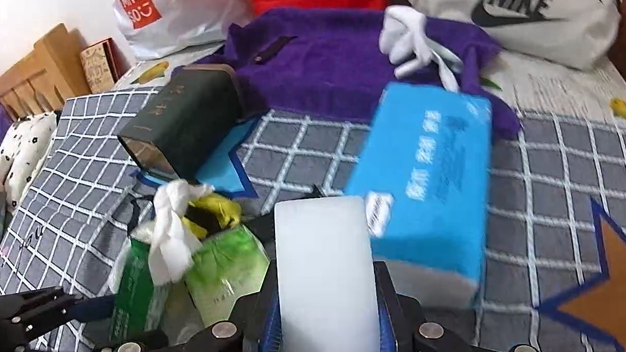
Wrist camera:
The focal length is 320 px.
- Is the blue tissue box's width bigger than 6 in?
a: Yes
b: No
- b: No
